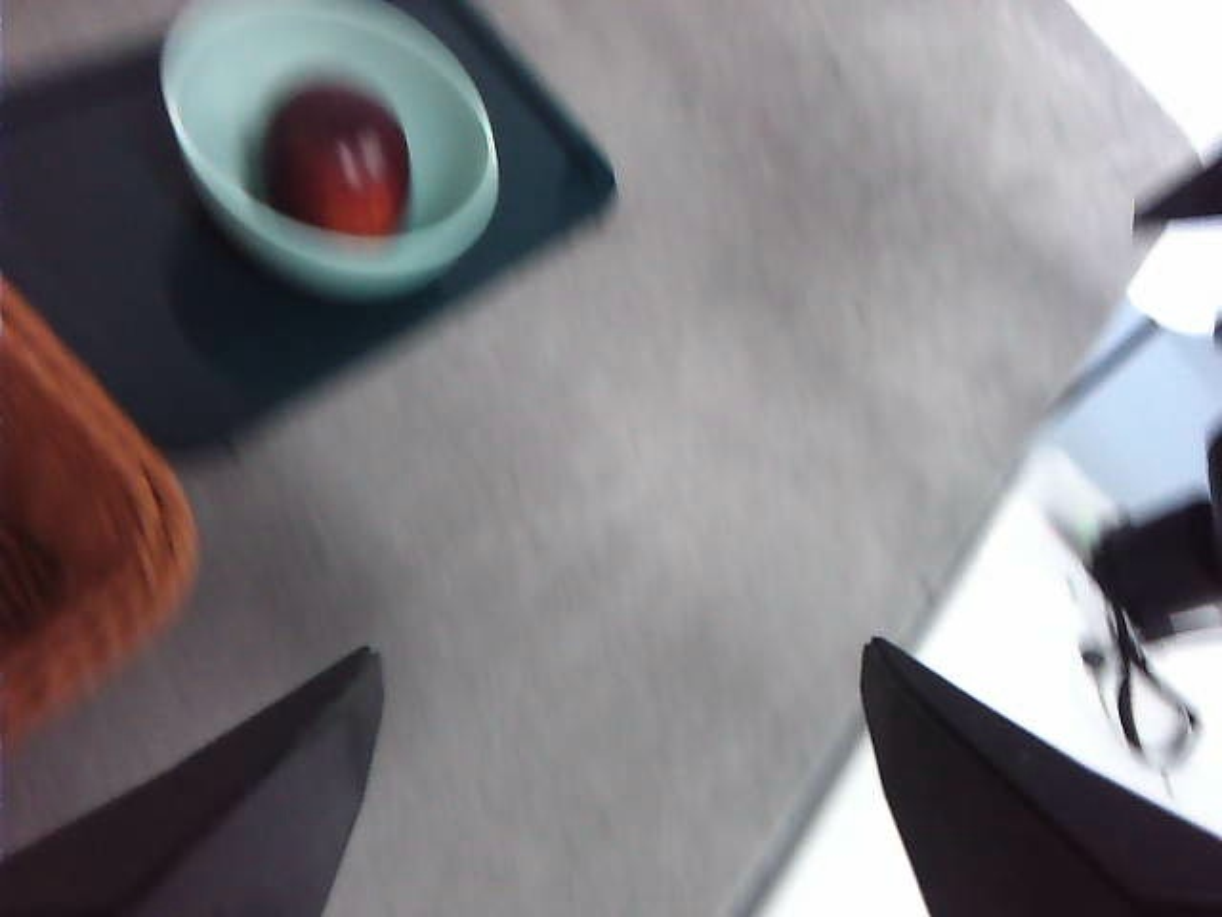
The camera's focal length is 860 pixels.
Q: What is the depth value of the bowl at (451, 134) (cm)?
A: 38.6 cm
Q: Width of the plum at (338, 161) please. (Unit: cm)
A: 5.6 cm
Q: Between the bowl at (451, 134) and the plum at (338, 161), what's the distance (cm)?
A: 6.6 cm
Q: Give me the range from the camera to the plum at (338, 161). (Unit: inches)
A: 13.3 in
